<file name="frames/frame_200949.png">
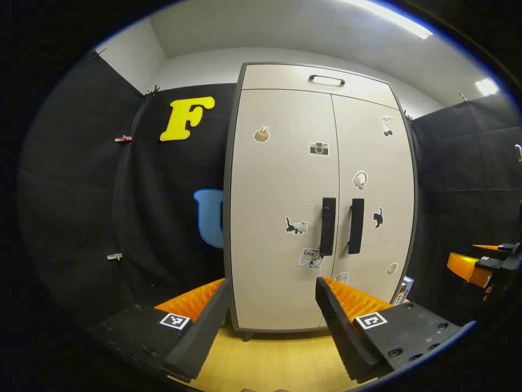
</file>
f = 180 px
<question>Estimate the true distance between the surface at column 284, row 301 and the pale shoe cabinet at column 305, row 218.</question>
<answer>27.2 cm</answer>
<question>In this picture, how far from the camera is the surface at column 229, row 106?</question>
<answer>80.4 cm</answer>
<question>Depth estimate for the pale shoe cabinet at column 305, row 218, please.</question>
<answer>39.0 cm</answer>
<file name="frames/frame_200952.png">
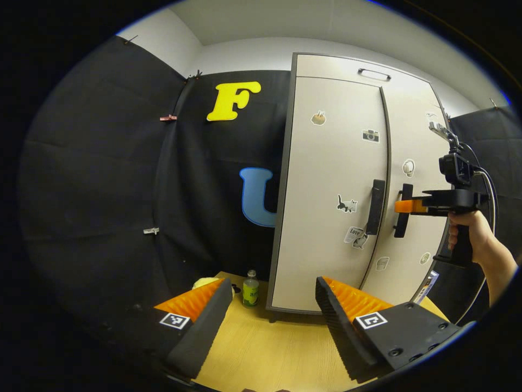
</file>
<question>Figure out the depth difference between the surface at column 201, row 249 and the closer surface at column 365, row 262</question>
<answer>52.9 cm</answer>
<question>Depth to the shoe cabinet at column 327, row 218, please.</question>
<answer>40.3 cm</answer>
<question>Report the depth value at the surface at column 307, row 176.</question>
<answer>40.9 cm</answer>
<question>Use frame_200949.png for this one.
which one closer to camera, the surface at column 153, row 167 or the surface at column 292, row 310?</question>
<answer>the surface at column 292, row 310</answer>
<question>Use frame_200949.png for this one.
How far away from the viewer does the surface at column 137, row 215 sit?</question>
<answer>75.3 cm</answer>
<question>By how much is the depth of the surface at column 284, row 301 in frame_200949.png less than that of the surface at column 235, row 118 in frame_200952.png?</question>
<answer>43.6 cm</answer>
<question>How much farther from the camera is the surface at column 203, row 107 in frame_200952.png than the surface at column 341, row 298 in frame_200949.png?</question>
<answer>76.1 cm</answer>
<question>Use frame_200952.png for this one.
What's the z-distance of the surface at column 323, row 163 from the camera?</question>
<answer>39.8 cm</answer>
